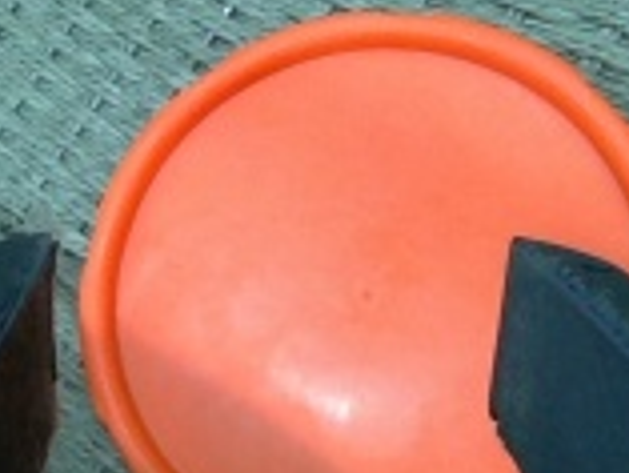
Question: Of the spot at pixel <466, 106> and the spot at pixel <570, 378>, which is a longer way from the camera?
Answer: The spot at pixel <466, 106>.

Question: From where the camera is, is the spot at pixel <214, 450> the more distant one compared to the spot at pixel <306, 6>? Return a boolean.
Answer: False

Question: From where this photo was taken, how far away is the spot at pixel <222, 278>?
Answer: ~22.9 cm.

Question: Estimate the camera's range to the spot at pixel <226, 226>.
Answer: ~23.2 cm.

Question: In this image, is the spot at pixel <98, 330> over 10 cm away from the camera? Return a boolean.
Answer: True

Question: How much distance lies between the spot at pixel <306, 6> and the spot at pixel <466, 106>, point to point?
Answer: ~6.7 cm.

